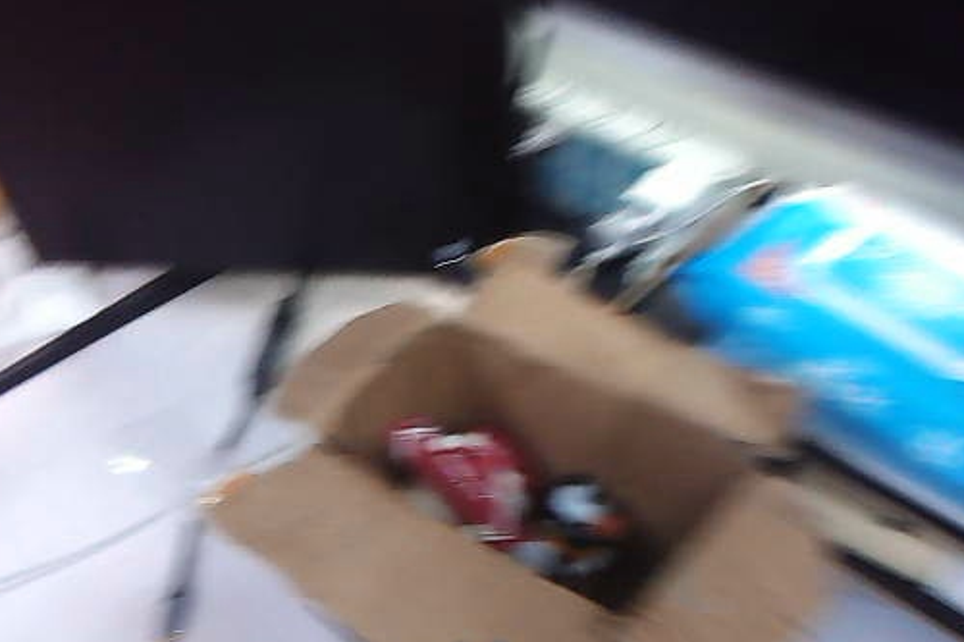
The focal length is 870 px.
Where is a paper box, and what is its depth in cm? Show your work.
Pixel: (600, 396)
Opposite edges: (286, 386), (802, 626)
Apparent size = √((802 − 286)² + (626 − 386)²) = 569 px
Actual size ≈ 28.2 cm
Distance = focal length × actual size ÷ apparent size = 870 × 28.2 ÷ 569 = 43.1 cm
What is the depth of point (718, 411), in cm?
41.7
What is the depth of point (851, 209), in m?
0.510
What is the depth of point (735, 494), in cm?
38.2
